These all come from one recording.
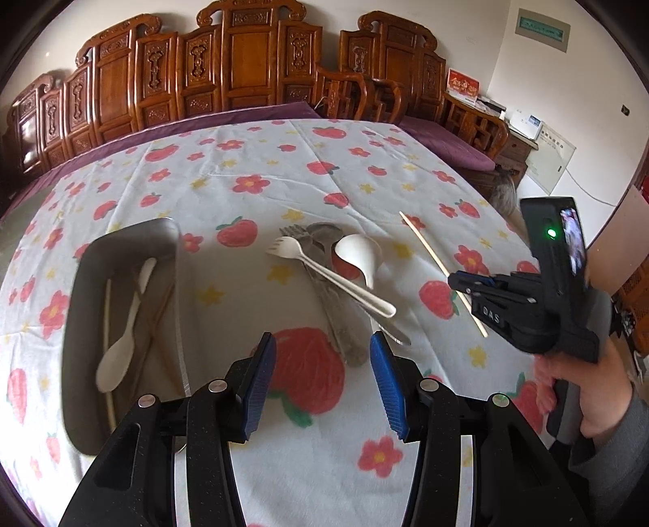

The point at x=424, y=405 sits 71mm from the camera.
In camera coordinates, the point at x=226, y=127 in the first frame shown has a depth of 492mm.
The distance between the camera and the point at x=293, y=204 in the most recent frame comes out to 318mm.
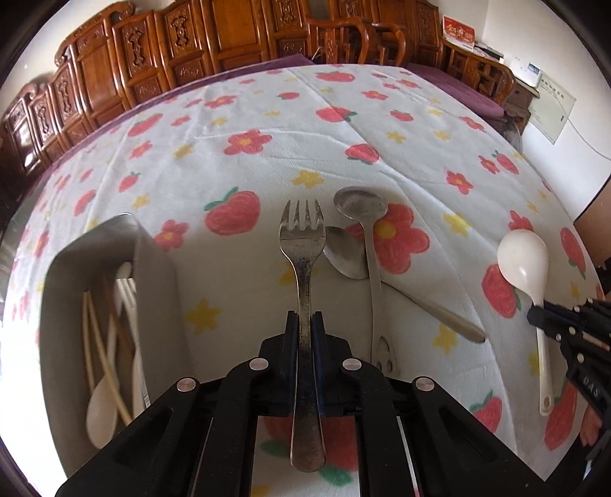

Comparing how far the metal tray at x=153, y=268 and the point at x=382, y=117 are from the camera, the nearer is the metal tray at x=153, y=268.
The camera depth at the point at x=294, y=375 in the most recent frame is 78mm.
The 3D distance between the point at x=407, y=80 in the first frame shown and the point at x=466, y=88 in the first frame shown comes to 486mm.
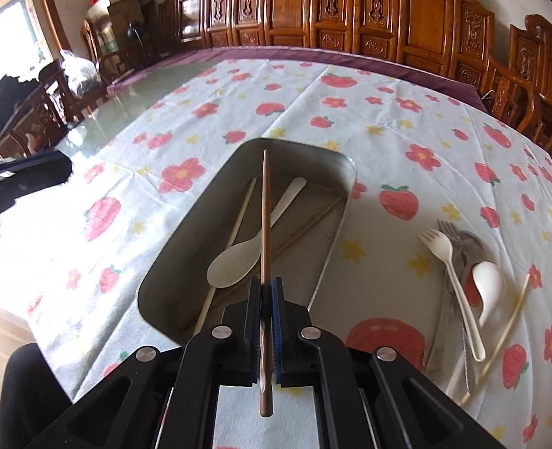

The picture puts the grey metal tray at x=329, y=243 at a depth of 227mm.
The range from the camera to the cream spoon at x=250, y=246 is 222mm.
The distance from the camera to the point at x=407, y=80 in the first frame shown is 1040mm.
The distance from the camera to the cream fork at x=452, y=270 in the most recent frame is 177mm.
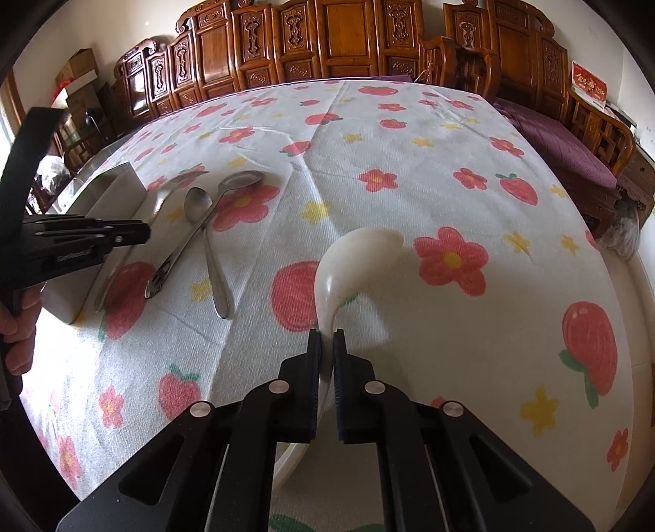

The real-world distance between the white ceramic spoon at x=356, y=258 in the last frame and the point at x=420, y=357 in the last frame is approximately 62mm.
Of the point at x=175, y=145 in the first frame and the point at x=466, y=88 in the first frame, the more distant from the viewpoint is the point at x=466, y=88 in the first frame.
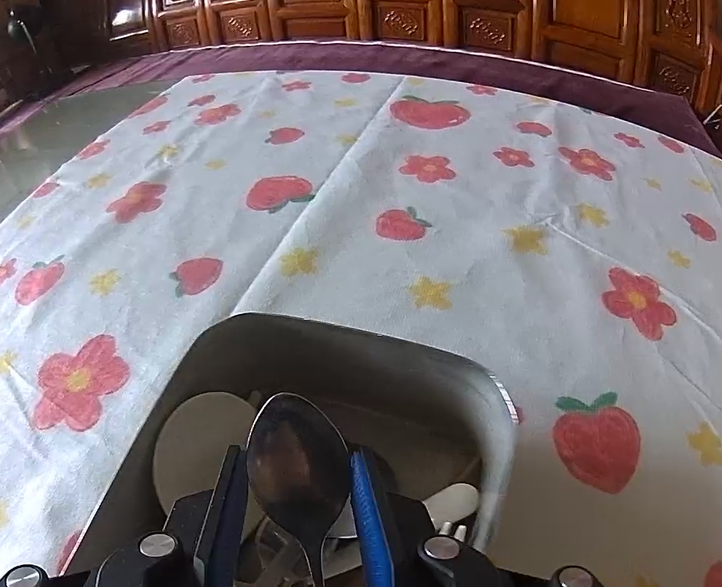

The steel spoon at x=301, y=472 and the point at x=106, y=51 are 1782mm apart.
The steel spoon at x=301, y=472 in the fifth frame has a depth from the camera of 113mm.
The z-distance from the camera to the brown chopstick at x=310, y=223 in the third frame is 241mm.
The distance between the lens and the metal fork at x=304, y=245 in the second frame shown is 137mm.
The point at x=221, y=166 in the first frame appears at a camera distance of 368mm.
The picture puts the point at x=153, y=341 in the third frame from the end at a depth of 183mm.
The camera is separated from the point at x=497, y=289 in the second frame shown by 145mm.
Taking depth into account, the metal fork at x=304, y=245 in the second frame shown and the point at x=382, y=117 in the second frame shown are 248mm apart.
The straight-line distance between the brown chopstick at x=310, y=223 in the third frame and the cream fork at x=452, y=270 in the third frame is 150mm.
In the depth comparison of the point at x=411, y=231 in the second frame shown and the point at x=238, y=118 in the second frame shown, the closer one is the point at x=411, y=231 in the second frame shown.
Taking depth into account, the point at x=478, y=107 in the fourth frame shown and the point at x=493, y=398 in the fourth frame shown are 496mm apart.
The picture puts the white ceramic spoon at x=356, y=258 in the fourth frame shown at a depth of 125mm.
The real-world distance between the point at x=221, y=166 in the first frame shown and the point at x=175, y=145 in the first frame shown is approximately 192mm.
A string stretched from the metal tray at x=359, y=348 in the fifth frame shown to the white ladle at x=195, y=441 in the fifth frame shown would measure 71mm.
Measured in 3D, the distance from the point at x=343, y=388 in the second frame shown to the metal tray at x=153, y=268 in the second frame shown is 125mm.
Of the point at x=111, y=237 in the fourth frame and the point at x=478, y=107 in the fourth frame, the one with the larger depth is the point at x=478, y=107 in the fourth frame.
